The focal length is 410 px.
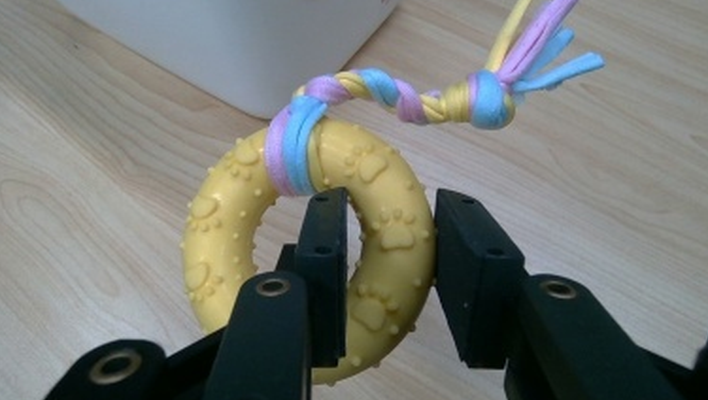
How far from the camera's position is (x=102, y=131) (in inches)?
11.40

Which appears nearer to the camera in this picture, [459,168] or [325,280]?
[325,280]

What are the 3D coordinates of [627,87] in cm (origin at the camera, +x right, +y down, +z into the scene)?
(18.9, -7.7, 28.1)

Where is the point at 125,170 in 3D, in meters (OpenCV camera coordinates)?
(-0.152, -0.019, 0.273)

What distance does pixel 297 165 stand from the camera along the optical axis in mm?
105

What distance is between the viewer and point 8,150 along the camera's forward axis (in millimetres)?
288

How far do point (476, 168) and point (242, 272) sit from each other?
0.191 m

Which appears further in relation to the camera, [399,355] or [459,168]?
[459,168]

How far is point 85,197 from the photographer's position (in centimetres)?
26.6

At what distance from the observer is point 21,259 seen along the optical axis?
0.817ft

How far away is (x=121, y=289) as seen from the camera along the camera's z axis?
23.6cm

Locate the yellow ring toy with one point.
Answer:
(395, 229)

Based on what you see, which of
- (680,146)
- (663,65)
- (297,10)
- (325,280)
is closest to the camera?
(325,280)

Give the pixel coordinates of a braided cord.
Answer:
(403, 91)

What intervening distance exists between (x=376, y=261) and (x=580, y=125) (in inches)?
9.27

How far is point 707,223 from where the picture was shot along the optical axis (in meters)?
0.235

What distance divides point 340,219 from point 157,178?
0.725 feet

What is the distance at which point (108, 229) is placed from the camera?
0.254 m
